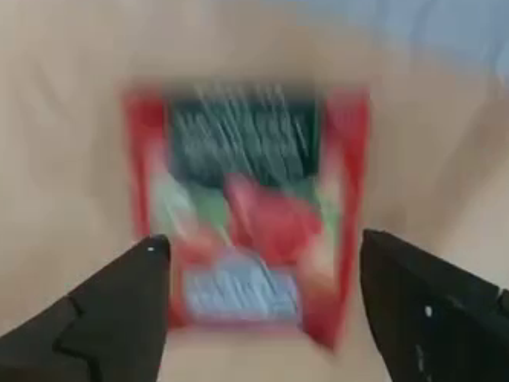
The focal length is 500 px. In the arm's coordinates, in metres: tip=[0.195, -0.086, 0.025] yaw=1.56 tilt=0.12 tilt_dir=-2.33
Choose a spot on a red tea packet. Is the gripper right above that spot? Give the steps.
Red tea packet: at (249, 187)
Spot straight below the gripper: (261, 206)
Gap right in the picture ≈ -0.003 m
Gap up in the picture ≈ 0.006 m
Picture right, in the arm's axes = (cos(yaw), sin(yaw)) = (cos(1.56), sin(1.56)) = (0.011, 1.000)
Picture up, in the arm's axes = (-sin(yaw), cos(yaw)) = (-1.000, 0.011)
Move = gap right · picture right + gap up · picture up = -0.003 · (0.011, 1.000) + 0.006 · (-1.000, 0.011) = (-0.006, -0.003) m
New position = tip + move = (0.195, -0.086) + (-0.006, -0.003) = (0.189, -0.089) m
Length of the move = √((-0.006)² + (-0.003)²) = 0.007 m
Lined up (within 0.02 m)? 0.007 < 0.02, so yes
